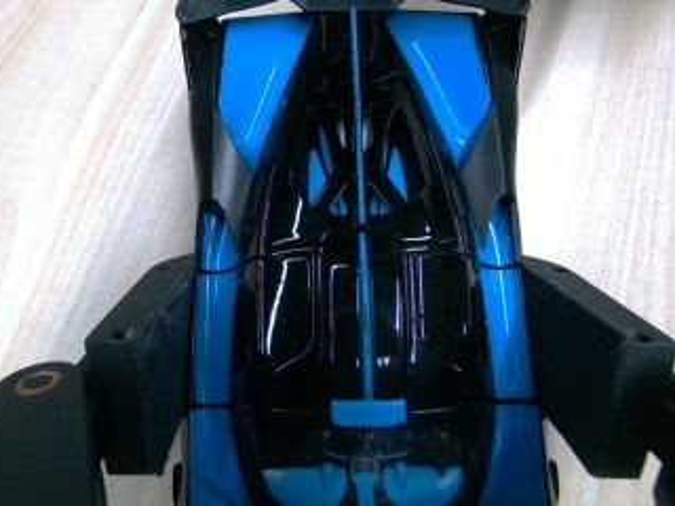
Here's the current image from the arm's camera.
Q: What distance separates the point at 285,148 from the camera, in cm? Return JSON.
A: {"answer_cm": 8}
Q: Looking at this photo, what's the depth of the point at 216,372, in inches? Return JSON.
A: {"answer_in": 3}
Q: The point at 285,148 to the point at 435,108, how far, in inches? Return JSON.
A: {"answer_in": 1}
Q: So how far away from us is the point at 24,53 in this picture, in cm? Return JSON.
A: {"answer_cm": 12}
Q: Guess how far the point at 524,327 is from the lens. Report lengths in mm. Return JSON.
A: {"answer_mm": 79}
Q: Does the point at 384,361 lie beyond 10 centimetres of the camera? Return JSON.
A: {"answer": false}
